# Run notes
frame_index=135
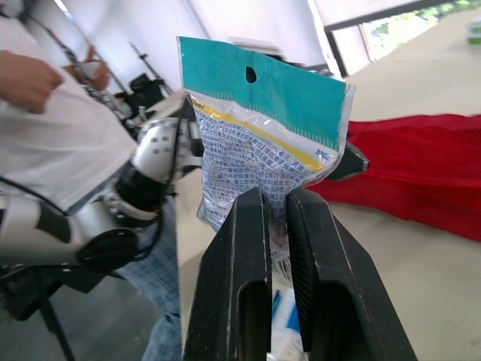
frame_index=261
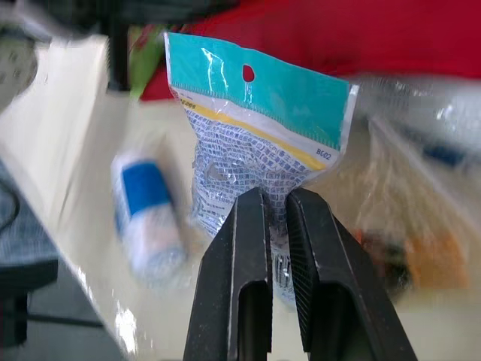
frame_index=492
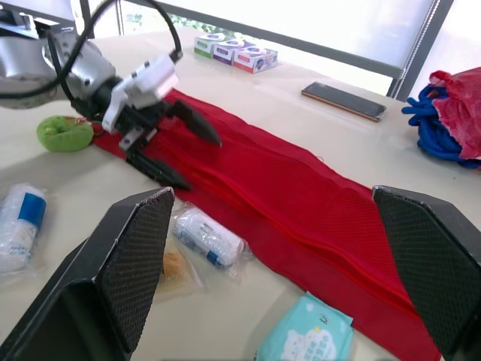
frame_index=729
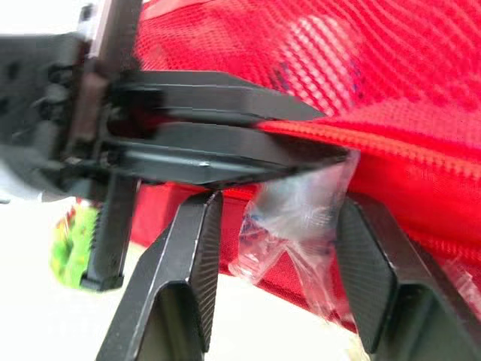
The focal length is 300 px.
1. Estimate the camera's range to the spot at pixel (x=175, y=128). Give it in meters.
0.080 m
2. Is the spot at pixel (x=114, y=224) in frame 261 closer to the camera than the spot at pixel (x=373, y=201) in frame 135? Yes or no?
yes
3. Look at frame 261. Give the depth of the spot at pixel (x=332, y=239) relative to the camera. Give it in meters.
0.067 m
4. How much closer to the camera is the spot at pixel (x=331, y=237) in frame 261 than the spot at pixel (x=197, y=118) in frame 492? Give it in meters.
0.281 m
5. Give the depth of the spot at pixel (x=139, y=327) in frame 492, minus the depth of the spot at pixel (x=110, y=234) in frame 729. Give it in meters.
-0.027 m
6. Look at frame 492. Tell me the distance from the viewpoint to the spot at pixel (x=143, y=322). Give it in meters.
0.073 m
